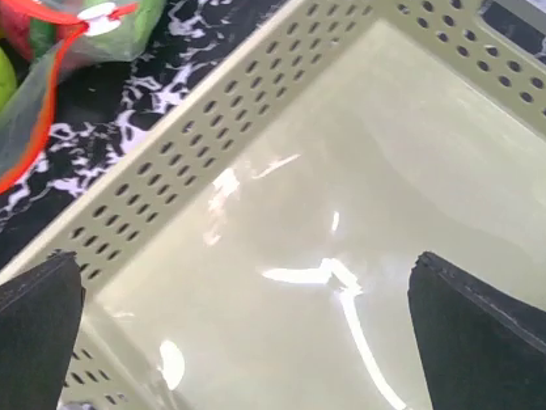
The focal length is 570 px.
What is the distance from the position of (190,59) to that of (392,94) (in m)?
0.132

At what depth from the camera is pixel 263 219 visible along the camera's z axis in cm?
33.4

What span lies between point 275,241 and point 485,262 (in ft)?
0.382

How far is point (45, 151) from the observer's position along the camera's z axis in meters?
0.359

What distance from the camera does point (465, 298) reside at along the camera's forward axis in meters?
0.112

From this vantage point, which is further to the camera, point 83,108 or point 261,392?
point 83,108

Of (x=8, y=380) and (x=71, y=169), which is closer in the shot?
(x=8, y=380)

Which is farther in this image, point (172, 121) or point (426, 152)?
point (426, 152)

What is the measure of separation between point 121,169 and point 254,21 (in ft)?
0.548

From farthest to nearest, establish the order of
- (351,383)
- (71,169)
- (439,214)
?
(71,169) > (439,214) > (351,383)

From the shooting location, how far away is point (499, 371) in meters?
0.097

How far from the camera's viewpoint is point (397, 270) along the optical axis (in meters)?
0.321

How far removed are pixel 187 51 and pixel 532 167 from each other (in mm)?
224

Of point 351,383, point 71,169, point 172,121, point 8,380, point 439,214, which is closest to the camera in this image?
point 8,380

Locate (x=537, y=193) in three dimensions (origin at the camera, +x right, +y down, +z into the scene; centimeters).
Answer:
(14.9, -0.7, 32.5)

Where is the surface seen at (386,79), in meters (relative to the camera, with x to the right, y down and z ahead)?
(0.070, -0.078, 0.352)

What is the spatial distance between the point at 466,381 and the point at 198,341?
22.5 centimetres

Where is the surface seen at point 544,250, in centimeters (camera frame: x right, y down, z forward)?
(14.8, 2.5, 31.7)

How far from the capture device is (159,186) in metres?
0.298

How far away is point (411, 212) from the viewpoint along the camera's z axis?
1.079ft

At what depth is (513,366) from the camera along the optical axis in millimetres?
92

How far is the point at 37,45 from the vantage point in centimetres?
31.2

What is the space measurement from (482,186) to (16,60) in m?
0.287
